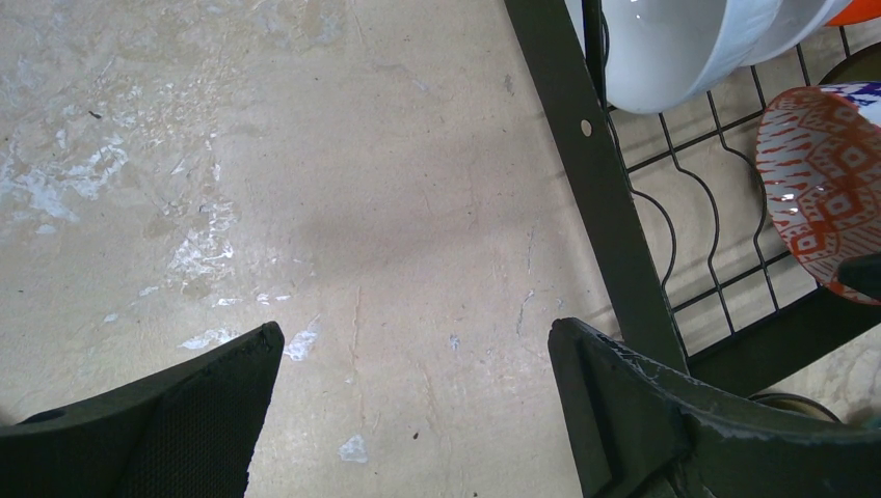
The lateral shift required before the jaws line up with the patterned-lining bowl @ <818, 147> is 208mm right.
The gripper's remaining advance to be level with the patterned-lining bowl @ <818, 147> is 121mm.
